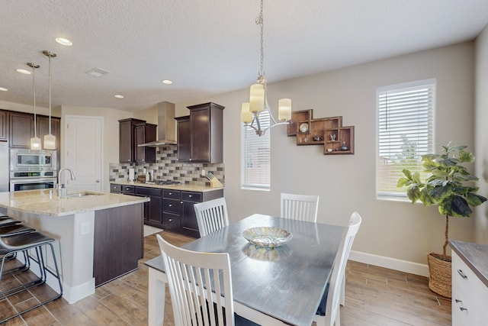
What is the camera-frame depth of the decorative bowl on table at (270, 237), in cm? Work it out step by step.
Opposite edges: (243, 236), (292, 236)
Actual size across the view ≈ 39.0 cm
Size in the image = 292 - 243 = 49 px
Focal length ≈ 210 px
Depth = focal length × actual size / size in the image = 210 × 39.0 / 49 = 167.1 cm
